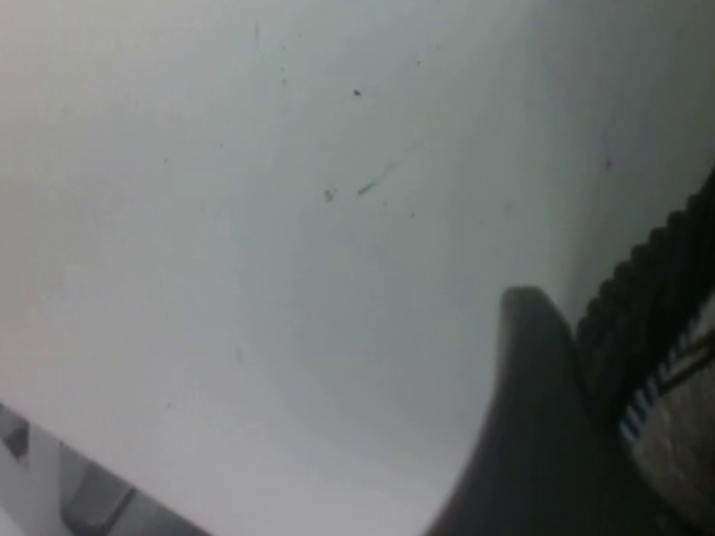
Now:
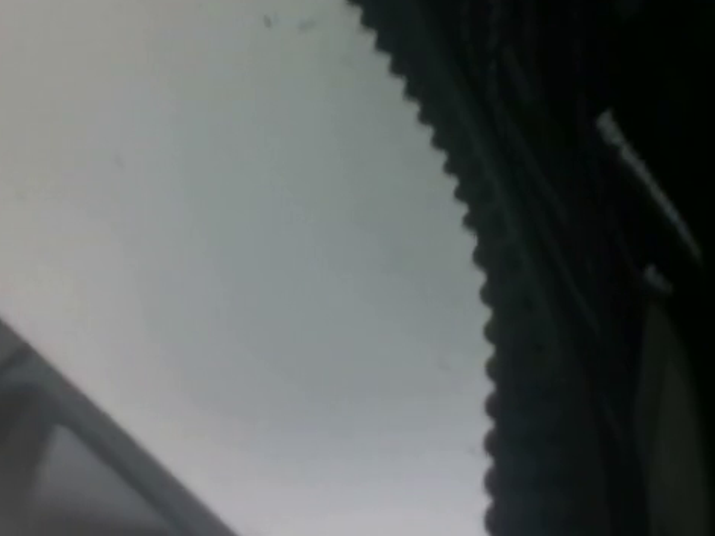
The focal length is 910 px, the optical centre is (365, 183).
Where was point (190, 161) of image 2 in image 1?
[298, 336]
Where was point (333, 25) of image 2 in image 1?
[389, 178]
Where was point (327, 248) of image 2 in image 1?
[447, 392]
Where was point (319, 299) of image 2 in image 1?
[454, 444]
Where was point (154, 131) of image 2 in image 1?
[259, 315]
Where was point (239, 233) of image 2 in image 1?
[361, 394]
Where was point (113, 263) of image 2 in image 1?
[259, 443]
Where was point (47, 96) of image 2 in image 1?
[162, 305]
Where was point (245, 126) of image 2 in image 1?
[337, 293]
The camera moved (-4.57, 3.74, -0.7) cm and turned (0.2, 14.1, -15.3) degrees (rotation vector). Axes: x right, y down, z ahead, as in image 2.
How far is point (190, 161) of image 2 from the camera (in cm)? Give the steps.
Match in image 1: (298, 336)
Lens distortion: small
Without the rotation = (298, 336) rotated by (-0.2, -14.1, 15.3) degrees = (25, 292)
Disparity in x = 25 − 190 = -165 px
Pixels from centre = 25 − 365 = -340 px
Depth = (focal length × move right − pixels from centre × move ahead) / disparity = (910 × (-4.57) − (-340) × (-0.7)) / (-165) = (-4158.7 − 238) / (-165) = -4396.7 / (-165) = 26.6 cm
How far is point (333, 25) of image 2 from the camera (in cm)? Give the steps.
Match in image 1: (389, 178)
Lens distortion: small
Without the rotation = (389, 178) rotated by (-0.2, -14.1, 15.3) degrees = (165, 157)
Disparity in x = 165 − 333 = -168 px
Pixels from centre = 165 − 365 = -200 px
Depth = (focal length × move right − pixels from centre × move ahead) / disparity = (910 × (-4.57) − (-200) × (-0.7)) / (-168) = (-4158.7 − 140) / (-168) = -4298.7 / (-168) = 25.6 cm
